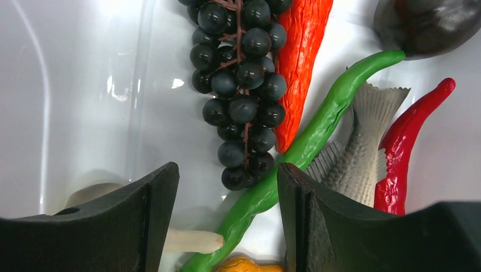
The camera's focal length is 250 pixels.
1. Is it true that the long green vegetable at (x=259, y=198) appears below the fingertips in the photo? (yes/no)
Yes.
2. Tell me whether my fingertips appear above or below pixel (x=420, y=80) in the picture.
Below.
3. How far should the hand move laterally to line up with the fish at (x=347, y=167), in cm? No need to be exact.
9 cm to the right.
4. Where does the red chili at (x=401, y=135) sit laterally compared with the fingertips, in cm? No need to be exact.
14 cm to the right.
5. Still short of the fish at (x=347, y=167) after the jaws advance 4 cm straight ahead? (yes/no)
No.
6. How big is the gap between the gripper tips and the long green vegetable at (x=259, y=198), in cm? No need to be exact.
Approx. 5 cm.
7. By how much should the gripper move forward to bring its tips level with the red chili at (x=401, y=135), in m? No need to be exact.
Approx. 0.04 m.
